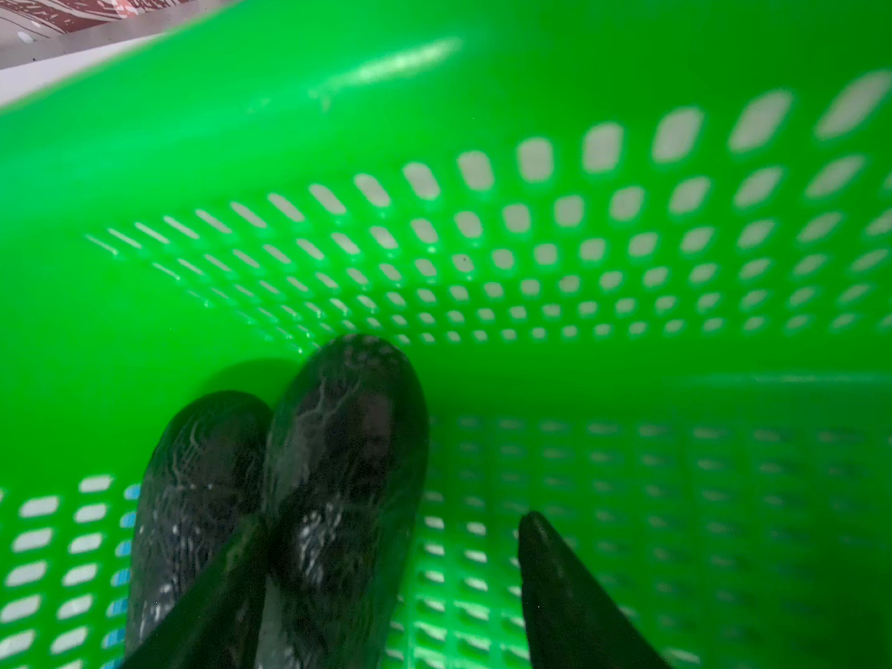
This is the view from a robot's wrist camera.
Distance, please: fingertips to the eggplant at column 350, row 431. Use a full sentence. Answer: Distance from the claw tips to the eggplant at column 350, row 431 is estimated at 2.8 centimeters.
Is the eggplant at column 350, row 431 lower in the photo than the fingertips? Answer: No.
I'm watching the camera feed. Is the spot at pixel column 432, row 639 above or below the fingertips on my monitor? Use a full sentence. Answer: In the image, the spot at pixel column 432, row 639 is below the fingertips.
